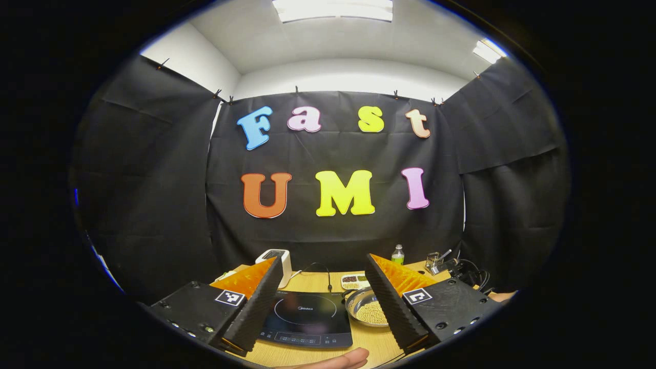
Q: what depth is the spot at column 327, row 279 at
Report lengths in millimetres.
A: I'd estimate 679 millimetres.
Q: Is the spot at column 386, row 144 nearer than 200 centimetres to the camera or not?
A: yes
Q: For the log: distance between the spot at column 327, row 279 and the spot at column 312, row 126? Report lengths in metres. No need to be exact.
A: I'd say 1.01 metres.
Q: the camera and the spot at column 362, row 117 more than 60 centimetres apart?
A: yes
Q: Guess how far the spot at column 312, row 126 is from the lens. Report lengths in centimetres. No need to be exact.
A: Roughly 100 centimetres.
